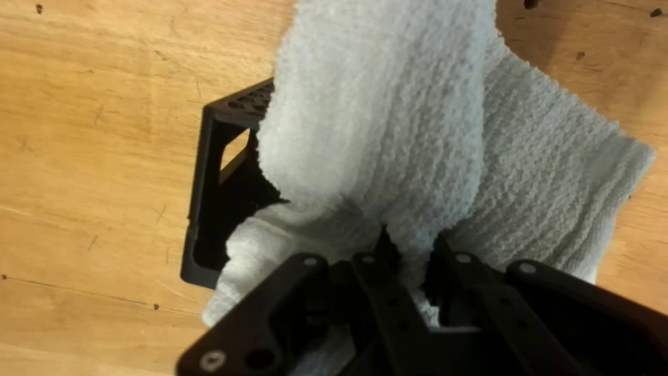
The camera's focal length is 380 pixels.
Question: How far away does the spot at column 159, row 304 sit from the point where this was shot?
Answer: Looks like 0.341 metres.

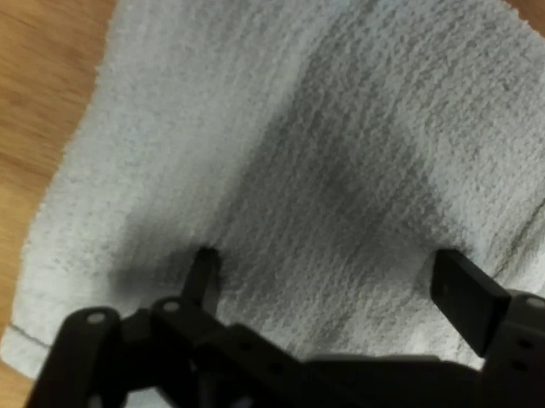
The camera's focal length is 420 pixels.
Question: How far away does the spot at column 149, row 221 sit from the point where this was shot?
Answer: Looks like 0.143 metres.

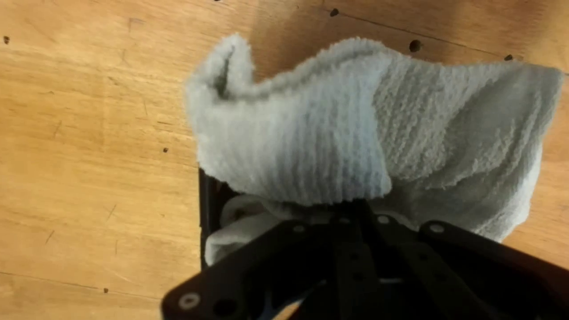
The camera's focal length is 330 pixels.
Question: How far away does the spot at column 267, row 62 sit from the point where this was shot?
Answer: Looks like 0.262 metres.

